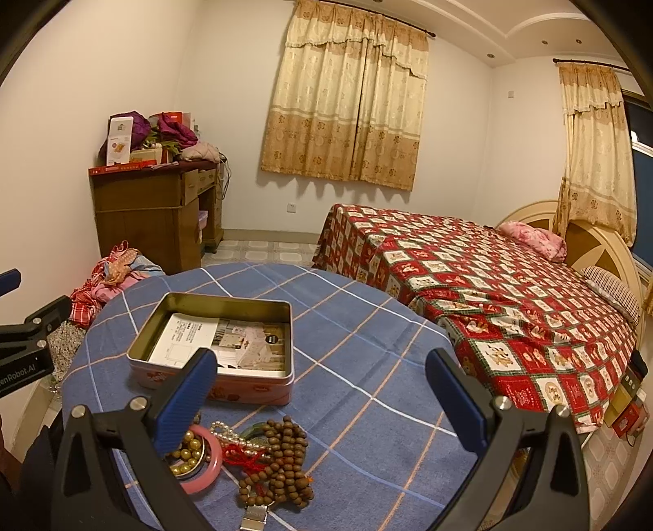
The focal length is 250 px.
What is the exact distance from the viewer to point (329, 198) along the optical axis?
2352 millimetres

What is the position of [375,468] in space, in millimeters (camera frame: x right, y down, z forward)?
(57, 188, 191)

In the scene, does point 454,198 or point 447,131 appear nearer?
point 447,131

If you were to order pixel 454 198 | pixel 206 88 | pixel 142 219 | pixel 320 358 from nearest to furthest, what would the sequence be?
pixel 320 358 → pixel 142 219 → pixel 206 88 → pixel 454 198

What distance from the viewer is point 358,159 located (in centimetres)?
212.6

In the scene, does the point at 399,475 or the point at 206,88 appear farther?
the point at 206,88

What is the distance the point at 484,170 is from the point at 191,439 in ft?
10.85

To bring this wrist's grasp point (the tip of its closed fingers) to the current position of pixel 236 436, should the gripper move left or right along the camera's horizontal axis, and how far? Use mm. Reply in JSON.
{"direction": "left", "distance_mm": 78}

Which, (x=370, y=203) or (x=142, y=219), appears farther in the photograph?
(x=370, y=203)

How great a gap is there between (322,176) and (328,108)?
65.8cm

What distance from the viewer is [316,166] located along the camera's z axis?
6.933 feet

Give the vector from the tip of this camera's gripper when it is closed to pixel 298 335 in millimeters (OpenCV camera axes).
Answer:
(-31, 50, 246)

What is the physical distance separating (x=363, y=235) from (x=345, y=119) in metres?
1.57

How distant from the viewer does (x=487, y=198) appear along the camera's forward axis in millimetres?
2306

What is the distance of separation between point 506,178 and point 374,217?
6.654 ft

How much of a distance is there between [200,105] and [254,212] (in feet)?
3.96

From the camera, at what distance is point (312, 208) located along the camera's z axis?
2.38 meters

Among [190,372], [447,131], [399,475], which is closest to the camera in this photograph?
[190,372]

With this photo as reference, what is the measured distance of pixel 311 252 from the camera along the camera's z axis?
7.658ft

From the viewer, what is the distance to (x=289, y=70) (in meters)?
1.63

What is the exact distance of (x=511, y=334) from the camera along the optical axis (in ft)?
1.28

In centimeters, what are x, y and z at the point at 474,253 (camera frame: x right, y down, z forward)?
(70.6, -11.5, 97.6)

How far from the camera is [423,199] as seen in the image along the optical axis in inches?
97.19

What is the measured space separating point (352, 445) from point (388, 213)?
4.546 ft

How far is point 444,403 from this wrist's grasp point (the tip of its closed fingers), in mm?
69

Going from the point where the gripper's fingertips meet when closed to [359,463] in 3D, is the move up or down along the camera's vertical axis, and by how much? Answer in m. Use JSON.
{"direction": "down", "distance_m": 0.147}

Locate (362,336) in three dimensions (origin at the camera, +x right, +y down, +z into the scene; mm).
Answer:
(69, 92, 385)
